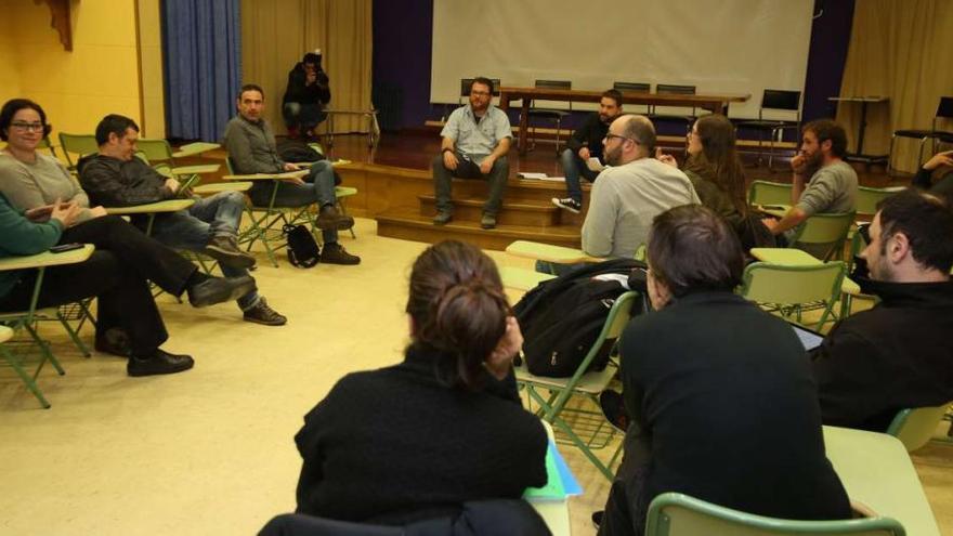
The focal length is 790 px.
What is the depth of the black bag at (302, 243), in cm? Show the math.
Opposite edges: (302, 224), (303, 268)
Physical span ≈ 28.9 cm
Span in pixels = √((303 - 302)² + (268 - 224)²) = 44 px
Depth = focal length · physical span / span in pixels = 790 · 28.9 / 44 = 518.9 cm
